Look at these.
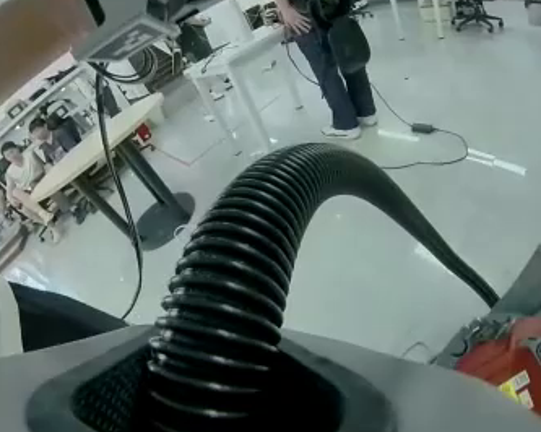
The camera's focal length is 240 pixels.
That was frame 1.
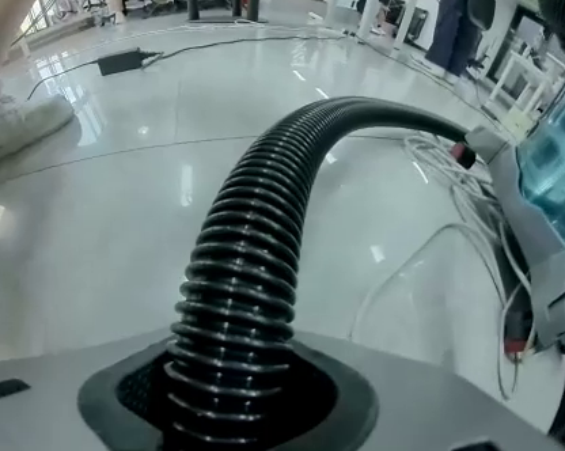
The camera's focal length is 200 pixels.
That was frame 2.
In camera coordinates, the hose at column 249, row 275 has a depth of 0.07 metres.
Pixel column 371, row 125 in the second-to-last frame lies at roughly 1.61 metres from the camera.
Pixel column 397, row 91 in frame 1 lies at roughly 1.80 metres from the camera.
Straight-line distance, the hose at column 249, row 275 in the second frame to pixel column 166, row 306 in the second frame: 0.10 metres.
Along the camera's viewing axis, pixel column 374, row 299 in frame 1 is 0.89 metres out.
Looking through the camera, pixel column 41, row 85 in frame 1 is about 2.15 metres away.
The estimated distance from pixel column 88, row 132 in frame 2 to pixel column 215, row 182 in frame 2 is 0.24 metres.
